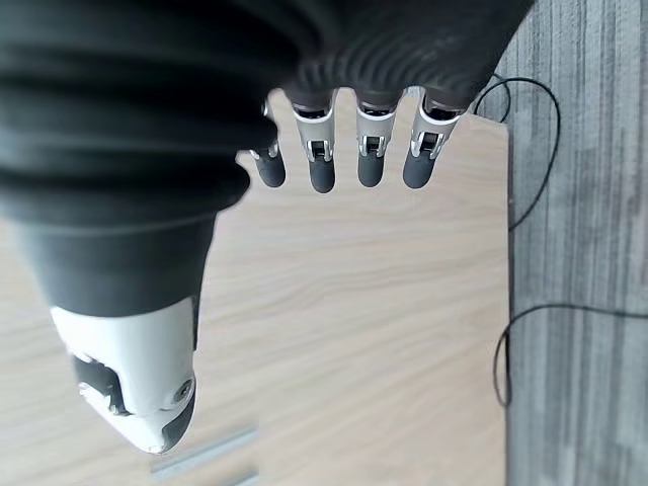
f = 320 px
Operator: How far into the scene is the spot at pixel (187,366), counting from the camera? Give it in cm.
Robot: 7.9 cm.
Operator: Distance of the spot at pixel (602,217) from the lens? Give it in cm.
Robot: 58.1 cm.
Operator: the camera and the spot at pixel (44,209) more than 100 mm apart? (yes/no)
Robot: No.
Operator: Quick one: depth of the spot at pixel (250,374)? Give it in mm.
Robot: 375 mm.
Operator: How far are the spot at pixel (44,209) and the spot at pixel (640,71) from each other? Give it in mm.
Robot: 812 mm.
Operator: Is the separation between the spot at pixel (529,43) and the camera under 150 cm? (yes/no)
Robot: Yes.
